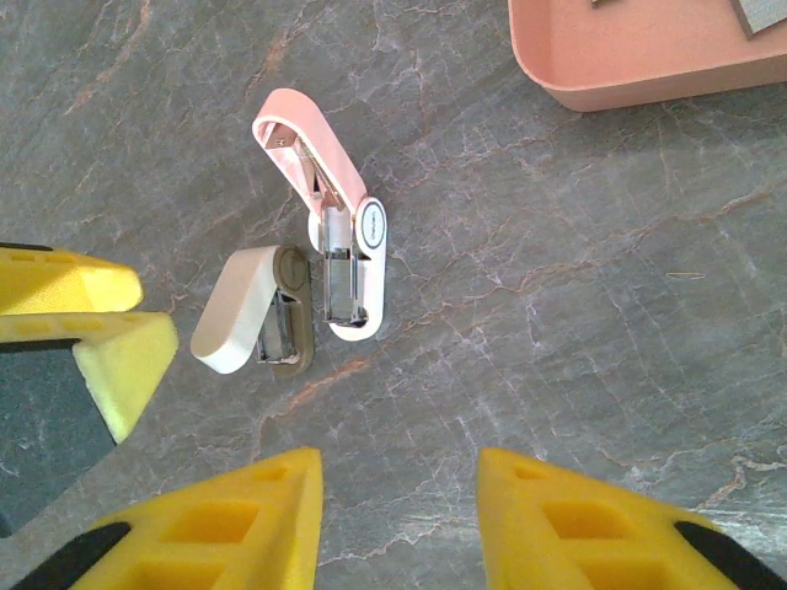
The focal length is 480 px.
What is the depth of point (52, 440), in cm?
12.9
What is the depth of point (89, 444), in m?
0.14
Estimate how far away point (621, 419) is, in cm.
18.5
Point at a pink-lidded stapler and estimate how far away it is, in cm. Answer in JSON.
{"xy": [348, 224], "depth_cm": 21.2}
